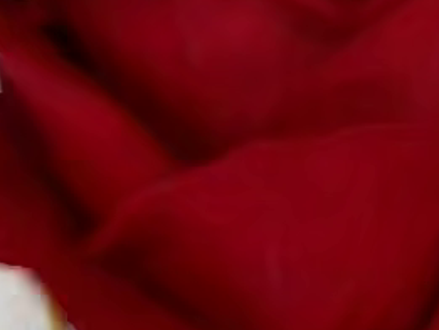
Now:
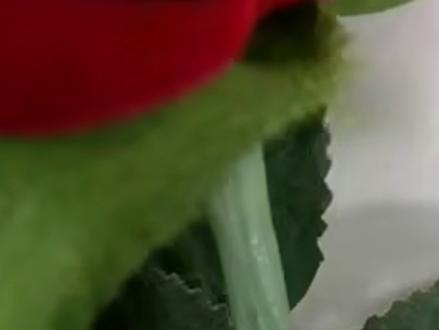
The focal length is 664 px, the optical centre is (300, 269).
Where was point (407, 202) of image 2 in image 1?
out of view
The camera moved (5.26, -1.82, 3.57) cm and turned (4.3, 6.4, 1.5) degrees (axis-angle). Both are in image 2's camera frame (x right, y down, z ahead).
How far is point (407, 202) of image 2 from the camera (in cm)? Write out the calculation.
Same point in image 1: out of view, so can't triangulate
Estimated depth ≈ 8.1 cm
